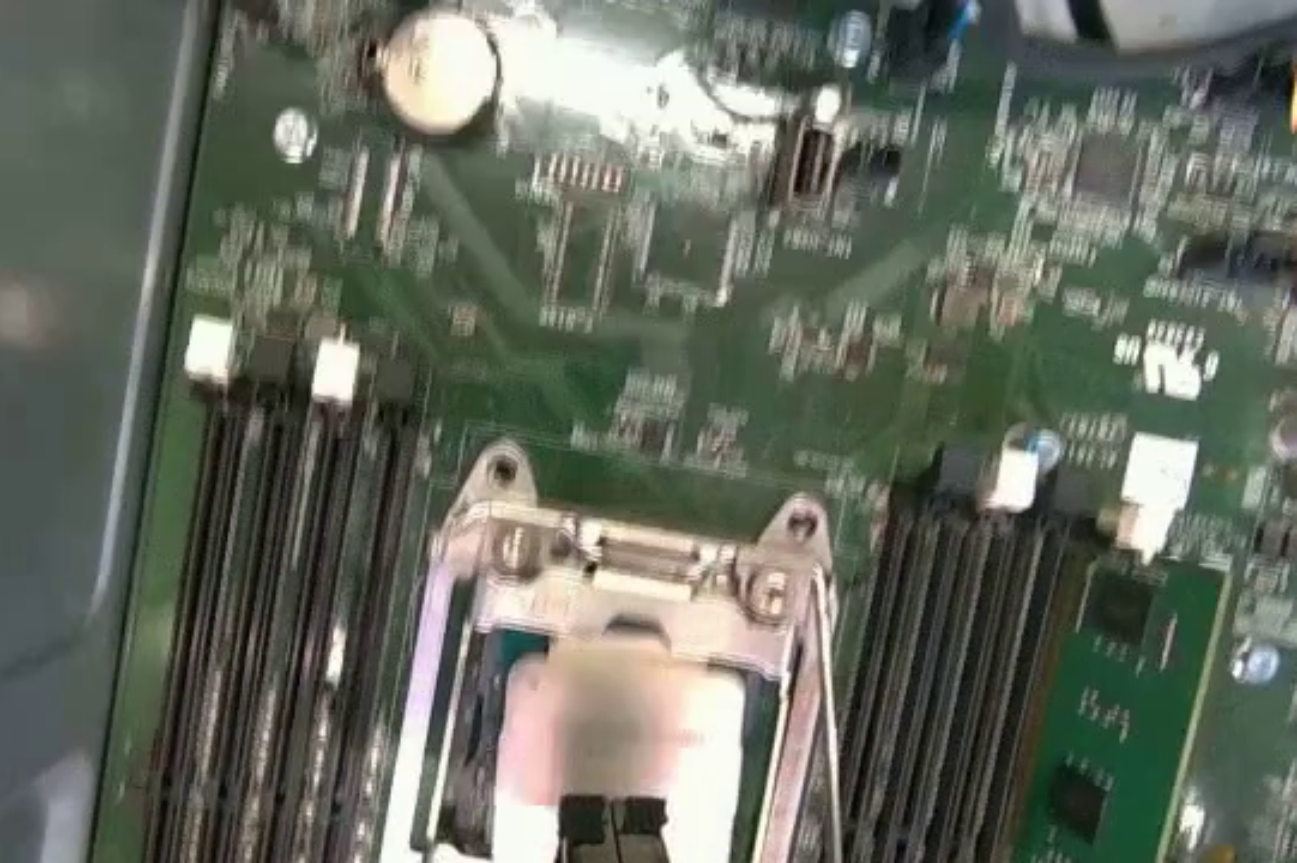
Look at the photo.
To grasp the chip at (x=1108, y=161), what opening width is needed? In m, please. Roughly is fine. roughly 0.01 metres
How far is the chip at (x=1108, y=161) from where the picture was taken? In m, please. Roughly is fine. roughly 0.17 metres
Give the 3D distance separating the chip at (x=1108, y=161) and the motherboard at (x=741, y=411). In m, please. Roughly is fine. roughly 0.08 metres
